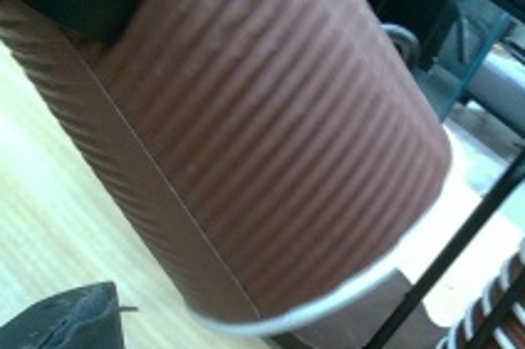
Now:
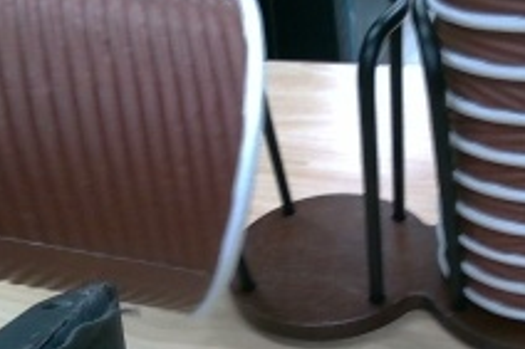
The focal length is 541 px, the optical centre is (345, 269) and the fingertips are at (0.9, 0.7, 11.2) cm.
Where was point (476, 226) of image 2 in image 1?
out of view
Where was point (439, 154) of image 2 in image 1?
[515, 284]
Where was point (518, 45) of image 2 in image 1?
out of view
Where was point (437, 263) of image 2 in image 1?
out of view
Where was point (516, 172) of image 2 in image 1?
out of view
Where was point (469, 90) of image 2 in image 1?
out of view
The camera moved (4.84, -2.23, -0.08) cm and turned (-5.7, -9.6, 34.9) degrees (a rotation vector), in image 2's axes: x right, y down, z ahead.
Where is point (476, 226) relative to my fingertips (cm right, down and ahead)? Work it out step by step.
In image 1: out of view, so can't triangulate
Depth by eye ≈ 20.7 cm
Right of the camera = (x − centre x) × depth / focal length = (476 − 345) × 20.7 / 541 = 5.0 cm
Down from the camera = (y − centre y) × depth / focal length = (226 − 269) × 20.7 / 541 = -1.6 cm
Offset = (right, down, depth) − fingertips = (5.0, -1.6, 20.7) − (0.9, 0.7, 11.2) = (4.1, -2.3, 9.5) cm
Between the fingers? no
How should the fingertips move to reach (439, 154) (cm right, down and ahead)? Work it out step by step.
In image 1: (515, 284)
Lens distortion: small
Without the rotation = (515, 284) rotated by (5.7, 9.6, -34.9) degrees = (577, 96)
Parallax in x = 577 − 439 = 138 px
Pixels from centre = 577 − 345 = 232 px
Depth = (focal length × move right − pixels from centre × move ahead) / parallax = (541 × 4.84 − 232 × (-0.08)) / 138 = (2618.44 − (-18.56)) / 138 = 2637 / 138 = 19.1 cm
Right of the camera = (x − centre x) × depth / focal length = (439 − 345) × 19.1 / 541 = 3.3 cm
Down from the camera = (y − centre y) × depth / focal length = (154 − 269) × 19.1 / 541 = -4.1 cm
Offset = (right, down, depth) − fingertips = (3.3, -4.1, 19.1) − (0.9, 0.7, 11.2) = (2.4, -4.8, 7.9) cm
Between the fingers? no
